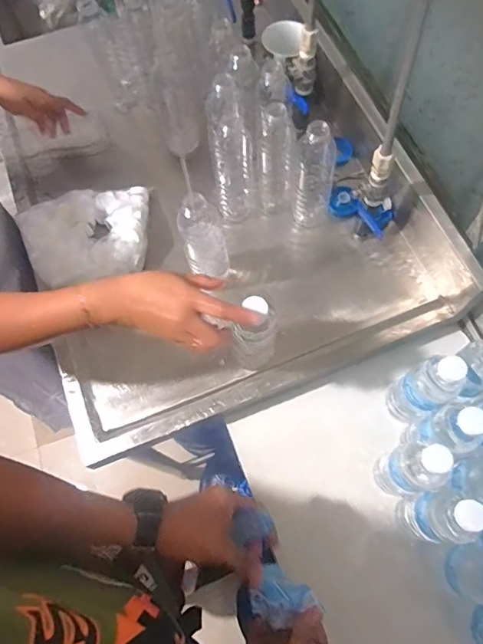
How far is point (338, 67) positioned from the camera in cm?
81.8

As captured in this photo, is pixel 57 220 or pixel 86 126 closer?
pixel 57 220

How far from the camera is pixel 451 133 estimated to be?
0.735 metres

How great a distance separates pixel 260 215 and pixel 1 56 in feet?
2.078

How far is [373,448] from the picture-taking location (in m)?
0.736

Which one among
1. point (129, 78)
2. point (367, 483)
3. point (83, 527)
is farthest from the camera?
point (129, 78)

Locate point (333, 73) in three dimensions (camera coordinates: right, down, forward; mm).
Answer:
(159, -431, 834)

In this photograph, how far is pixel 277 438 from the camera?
2.429 ft

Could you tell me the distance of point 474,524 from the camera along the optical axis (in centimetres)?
50.6

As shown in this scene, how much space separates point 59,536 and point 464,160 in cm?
73.7

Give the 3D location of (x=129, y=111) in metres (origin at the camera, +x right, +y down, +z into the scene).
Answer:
(-0.221, -0.417, 0.953)

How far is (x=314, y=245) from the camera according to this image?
2.727 feet

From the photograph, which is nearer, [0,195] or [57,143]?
[57,143]

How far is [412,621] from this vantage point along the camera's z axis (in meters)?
0.642

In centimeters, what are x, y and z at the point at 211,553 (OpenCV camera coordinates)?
(-3.2, 24.7, 51.4)

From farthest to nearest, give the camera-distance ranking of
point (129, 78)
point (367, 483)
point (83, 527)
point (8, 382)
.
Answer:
point (8, 382) → point (129, 78) → point (367, 483) → point (83, 527)

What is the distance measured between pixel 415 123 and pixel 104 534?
79.3 cm

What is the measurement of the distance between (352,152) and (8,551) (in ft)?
2.579

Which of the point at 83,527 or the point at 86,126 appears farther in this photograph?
the point at 86,126

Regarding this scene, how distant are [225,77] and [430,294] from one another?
0.463 metres

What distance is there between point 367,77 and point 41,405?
3.325 feet

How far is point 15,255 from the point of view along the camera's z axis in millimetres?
820

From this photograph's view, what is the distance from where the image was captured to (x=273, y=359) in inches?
29.22
